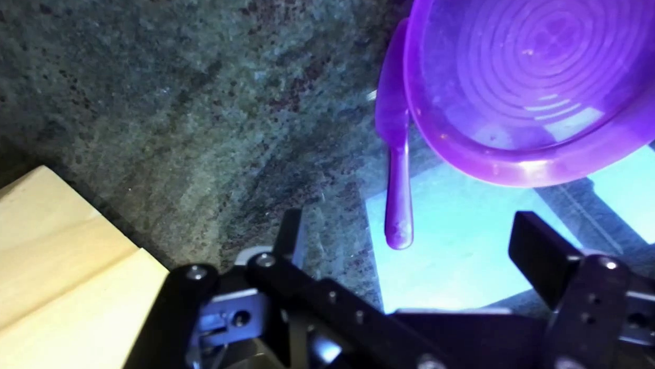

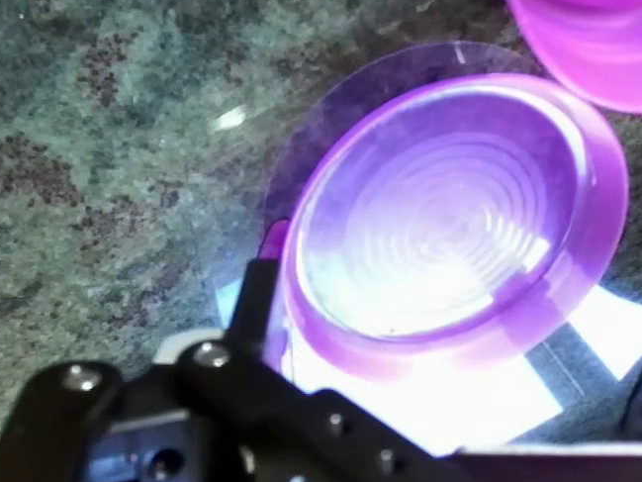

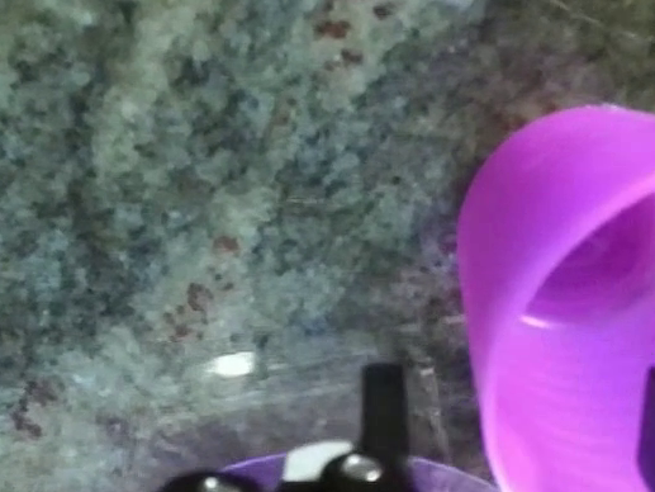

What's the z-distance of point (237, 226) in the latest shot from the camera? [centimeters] 21.8
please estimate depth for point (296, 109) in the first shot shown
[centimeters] 25.1
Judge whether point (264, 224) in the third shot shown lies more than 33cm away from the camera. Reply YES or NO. NO.
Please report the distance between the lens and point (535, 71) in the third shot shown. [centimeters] 20.9
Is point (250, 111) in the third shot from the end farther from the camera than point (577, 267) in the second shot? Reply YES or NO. NO.
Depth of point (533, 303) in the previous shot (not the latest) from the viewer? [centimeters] 41.6
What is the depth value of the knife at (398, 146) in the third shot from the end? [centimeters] 26.4
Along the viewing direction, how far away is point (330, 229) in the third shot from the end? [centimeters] 30.5
